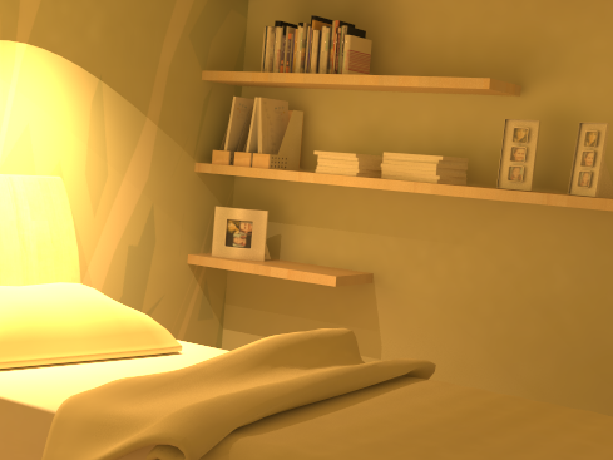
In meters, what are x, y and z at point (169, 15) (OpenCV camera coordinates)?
(-0.57, -0.89, 4.55)

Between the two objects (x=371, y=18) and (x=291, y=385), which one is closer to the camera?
(x=291, y=385)

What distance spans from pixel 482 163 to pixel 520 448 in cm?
202

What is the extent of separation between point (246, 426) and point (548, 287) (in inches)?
81.0

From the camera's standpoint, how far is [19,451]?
8.90 feet

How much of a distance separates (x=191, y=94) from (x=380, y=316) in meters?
1.23

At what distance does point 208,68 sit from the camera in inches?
189

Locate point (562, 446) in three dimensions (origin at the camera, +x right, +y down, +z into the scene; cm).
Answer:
(58, 49, 259)

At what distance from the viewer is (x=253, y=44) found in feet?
16.4

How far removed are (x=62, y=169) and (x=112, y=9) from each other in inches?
26.3

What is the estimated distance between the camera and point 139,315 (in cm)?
347

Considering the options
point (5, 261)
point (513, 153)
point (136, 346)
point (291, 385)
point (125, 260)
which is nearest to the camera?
point (291, 385)

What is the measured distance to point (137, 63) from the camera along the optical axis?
4414 mm

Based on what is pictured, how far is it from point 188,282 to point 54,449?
91.5 inches

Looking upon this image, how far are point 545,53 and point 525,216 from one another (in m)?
0.63

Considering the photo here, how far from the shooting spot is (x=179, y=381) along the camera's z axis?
9.26 ft

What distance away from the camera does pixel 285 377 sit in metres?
3.10

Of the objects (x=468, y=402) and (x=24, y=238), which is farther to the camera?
(x=24, y=238)

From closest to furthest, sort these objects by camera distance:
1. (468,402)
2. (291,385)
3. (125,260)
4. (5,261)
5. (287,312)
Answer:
(291,385) → (468,402) → (5,261) → (125,260) → (287,312)

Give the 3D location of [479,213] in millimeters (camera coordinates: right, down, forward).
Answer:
(677, -66, 4421)

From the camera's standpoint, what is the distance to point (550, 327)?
428cm

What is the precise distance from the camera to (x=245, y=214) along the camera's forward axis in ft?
15.6
